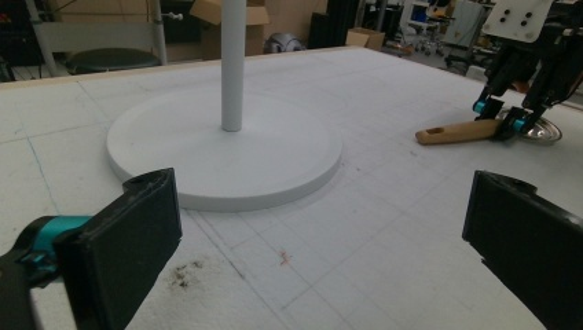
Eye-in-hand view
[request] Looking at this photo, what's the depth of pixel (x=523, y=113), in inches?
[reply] 13.1 in
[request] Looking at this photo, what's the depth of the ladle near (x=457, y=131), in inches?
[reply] 13.1 in
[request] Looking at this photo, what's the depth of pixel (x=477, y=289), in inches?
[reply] 6.8 in
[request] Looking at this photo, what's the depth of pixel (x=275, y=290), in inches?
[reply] 6.2 in
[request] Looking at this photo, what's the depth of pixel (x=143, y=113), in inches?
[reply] 11.6 in
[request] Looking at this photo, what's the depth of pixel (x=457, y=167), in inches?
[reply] 11.6 in
